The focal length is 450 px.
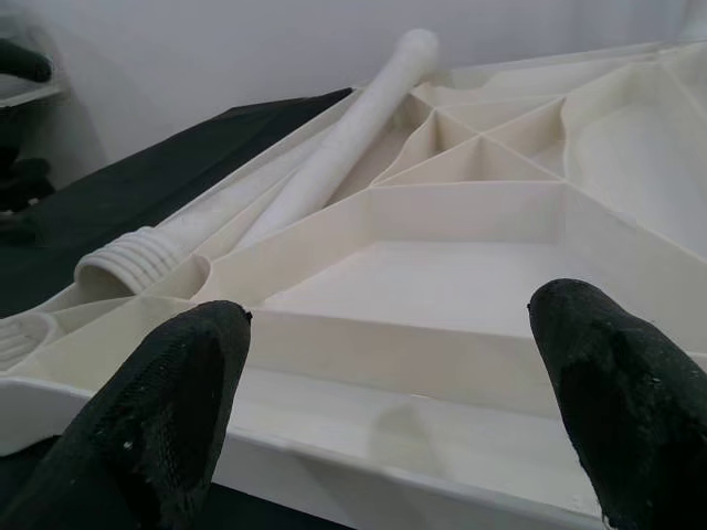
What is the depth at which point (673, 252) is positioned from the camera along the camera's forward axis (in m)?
0.140

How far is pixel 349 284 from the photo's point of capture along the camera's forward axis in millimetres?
217

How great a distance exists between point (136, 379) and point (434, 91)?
1.472 feet

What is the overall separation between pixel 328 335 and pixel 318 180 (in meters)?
0.140

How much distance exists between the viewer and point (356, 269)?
22.6 cm

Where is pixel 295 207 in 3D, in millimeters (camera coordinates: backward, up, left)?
(-258, 31, 34)

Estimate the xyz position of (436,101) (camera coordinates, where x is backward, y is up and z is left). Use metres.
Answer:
(-0.417, 0.149, -0.076)

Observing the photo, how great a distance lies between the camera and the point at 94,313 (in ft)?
0.606

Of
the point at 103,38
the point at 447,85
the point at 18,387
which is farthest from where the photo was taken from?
the point at 103,38

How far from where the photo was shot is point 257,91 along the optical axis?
2.584ft

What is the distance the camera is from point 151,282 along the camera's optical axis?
0.200 m

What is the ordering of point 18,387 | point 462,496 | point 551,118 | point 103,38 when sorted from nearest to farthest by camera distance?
point 462,496
point 18,387
point 551,118
point 103,38

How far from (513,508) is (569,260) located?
5.31 inches

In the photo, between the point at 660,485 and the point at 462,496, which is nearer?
the point at 660,485

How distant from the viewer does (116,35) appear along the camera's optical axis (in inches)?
32.24

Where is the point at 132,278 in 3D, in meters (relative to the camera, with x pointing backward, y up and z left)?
(-0.197, -0.008, 0.098)

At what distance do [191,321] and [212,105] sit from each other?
0.838 m

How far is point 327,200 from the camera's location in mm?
289

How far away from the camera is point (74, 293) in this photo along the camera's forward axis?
205 mm

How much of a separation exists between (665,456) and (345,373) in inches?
4.68

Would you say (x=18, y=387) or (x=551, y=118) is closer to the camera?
(x=18, y=387)

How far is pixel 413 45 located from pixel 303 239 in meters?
0.310
